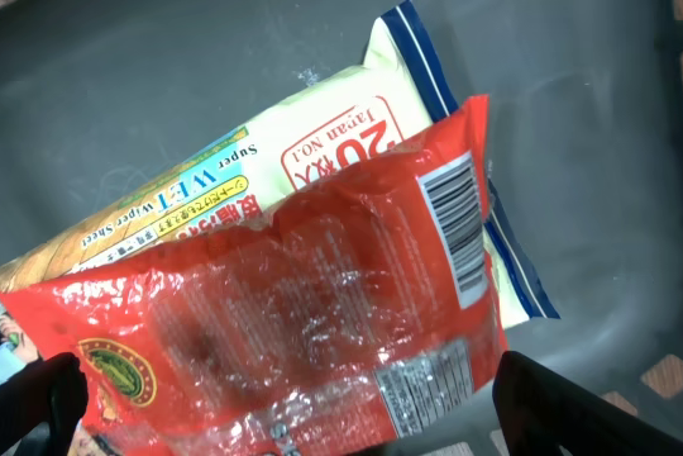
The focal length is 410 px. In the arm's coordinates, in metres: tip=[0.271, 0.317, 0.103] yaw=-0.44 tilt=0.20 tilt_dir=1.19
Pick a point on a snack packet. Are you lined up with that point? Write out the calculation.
Snack packet: at (294, 329)
Spot straight below the gripper: (288, 315)
Error right in the image ≈ 0.001 m
Error up in the image ≈ -0.005 m
Image right, in the arm's axes = (cos(yaw), sin(yaw)) = (cos(-0.44), sin(-0.44)) = (0.905, -0.426)
Image up, in the arm's axes = (-sin(yaw), cos(yaw)) = (0.426, 0.905)
Move = error right × image right + error up × image up = 0.001 × (0.905, -0.426) + (-0.005) × (0.426, 0.905) = (-0.001, -0.005) m
Goal = tip + move = (0.271, 0.317) + (-0.001, -0.005) = (0.270, 0.312) m
Distance to move = √((-0.001)² + (-0.005)²) = 0.005 m
Lined up (within 0.02 m)? 0.005 < 0.02, so yes
